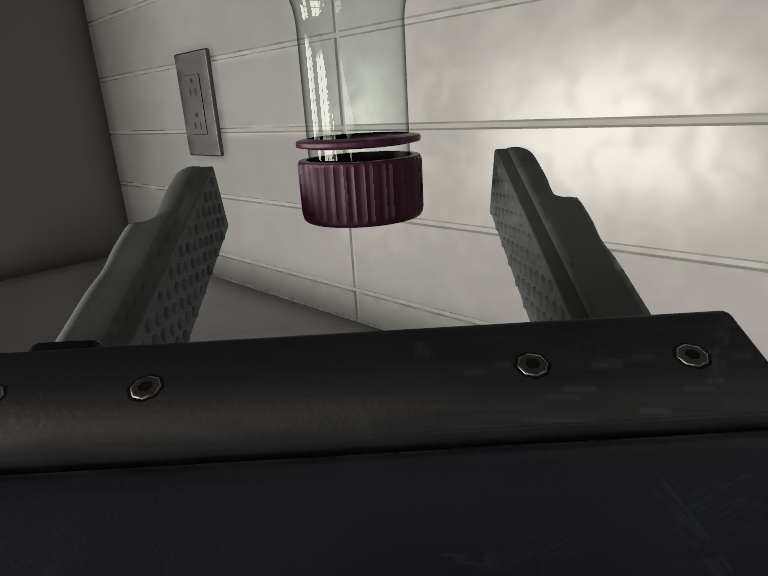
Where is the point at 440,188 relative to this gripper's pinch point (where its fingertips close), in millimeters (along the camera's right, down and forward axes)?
(53, -51, 285)

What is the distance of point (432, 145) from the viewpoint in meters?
0.440

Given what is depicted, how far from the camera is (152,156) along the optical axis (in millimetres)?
791

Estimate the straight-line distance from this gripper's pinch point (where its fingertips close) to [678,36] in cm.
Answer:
24.5

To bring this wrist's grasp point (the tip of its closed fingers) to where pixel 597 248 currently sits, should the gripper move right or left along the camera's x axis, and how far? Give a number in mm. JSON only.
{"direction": "right", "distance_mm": 52}

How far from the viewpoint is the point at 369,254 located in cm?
52.5

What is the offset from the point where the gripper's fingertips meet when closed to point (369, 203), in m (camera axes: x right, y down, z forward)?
(0.004, 0.008, -0.024)

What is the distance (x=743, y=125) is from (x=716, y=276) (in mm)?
84

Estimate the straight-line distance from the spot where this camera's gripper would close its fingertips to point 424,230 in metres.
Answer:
0.312

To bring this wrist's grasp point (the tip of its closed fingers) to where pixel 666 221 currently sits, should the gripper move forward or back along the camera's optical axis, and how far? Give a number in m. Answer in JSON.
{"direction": "forward", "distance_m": 0.172}

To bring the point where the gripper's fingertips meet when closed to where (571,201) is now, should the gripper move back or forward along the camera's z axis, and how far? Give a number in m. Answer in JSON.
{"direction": "back", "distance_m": 0.032}

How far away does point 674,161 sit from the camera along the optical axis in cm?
32.1

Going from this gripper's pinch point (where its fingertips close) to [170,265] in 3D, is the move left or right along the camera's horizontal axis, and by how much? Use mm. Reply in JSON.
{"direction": "left", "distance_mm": 38}

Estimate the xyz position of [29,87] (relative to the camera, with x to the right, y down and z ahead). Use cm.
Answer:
(-49.9, -28.2, 78.5)

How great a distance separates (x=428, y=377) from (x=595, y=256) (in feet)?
0.187

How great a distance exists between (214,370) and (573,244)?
77 mm

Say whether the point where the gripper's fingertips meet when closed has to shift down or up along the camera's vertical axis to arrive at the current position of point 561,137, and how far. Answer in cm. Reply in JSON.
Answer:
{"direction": "up", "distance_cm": 7.0}

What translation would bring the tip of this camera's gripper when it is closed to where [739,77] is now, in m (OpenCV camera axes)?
(0.192, -0.080, 0.128)

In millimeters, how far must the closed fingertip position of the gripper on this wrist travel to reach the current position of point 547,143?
251

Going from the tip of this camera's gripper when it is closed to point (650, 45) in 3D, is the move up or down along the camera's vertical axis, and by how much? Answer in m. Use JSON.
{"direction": "up", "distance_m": 0.108}
